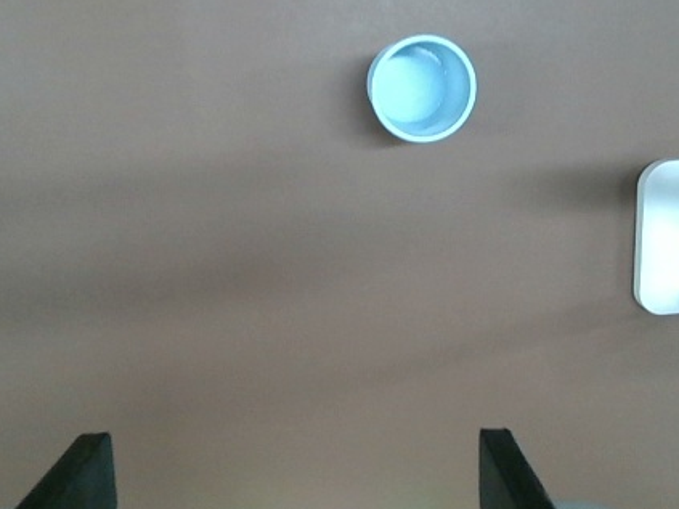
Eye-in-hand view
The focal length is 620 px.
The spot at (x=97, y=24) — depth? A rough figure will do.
The distance between the lens and the spot at (x=97, y=24) is 58 centimetres.
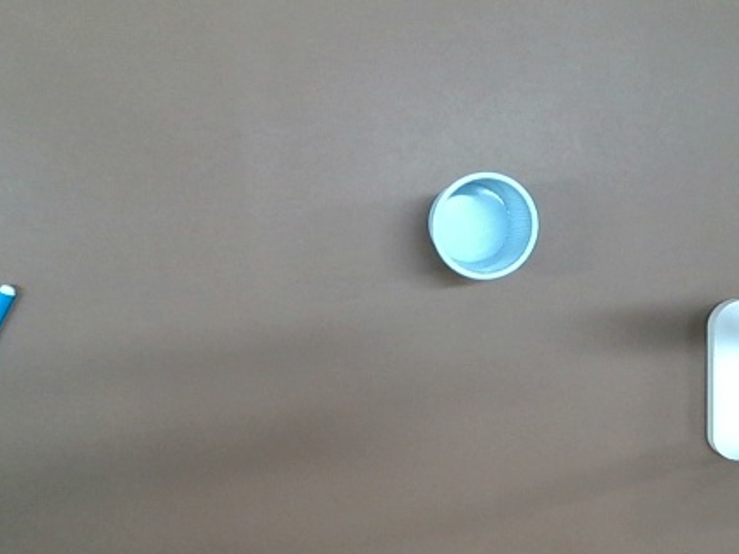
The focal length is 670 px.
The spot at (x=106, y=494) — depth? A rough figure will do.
The distance between the lens and the spot at (x=106, y=494) is 69 centimetres.
